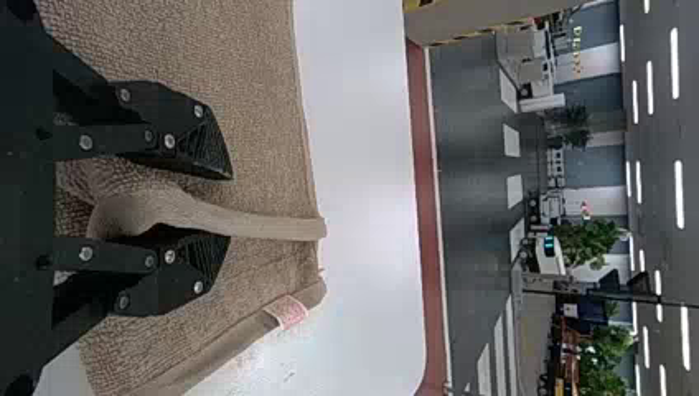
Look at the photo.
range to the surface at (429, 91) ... 317 centimeters
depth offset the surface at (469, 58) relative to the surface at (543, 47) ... -264 centimeters
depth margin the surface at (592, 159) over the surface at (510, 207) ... 669 centimeters
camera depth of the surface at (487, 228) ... 480 centimeters
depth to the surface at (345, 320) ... 36 centimeters
